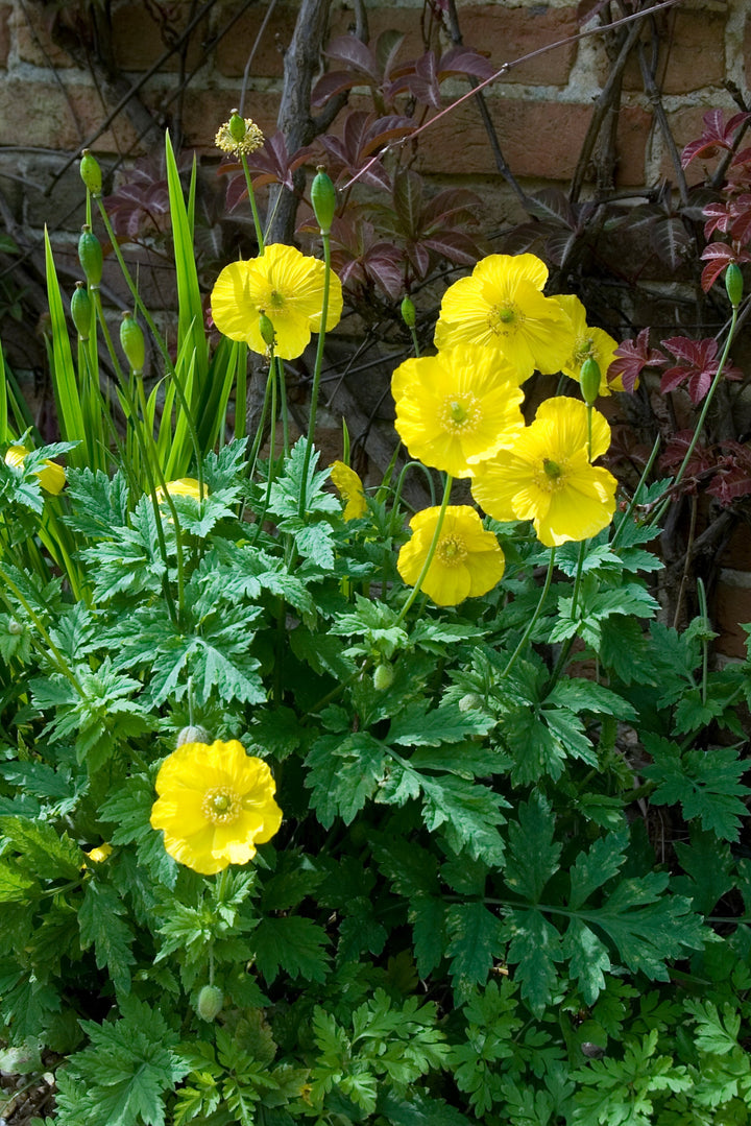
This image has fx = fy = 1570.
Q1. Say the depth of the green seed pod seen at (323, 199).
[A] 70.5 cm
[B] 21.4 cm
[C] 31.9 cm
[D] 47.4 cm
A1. A

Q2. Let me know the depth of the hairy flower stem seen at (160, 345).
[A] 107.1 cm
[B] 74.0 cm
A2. B

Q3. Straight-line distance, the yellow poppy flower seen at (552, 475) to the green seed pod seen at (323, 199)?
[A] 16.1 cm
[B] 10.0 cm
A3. A

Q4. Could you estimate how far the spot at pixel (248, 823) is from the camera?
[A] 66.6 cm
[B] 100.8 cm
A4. A

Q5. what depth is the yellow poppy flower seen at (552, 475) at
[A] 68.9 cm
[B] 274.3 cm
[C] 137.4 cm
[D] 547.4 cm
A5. A

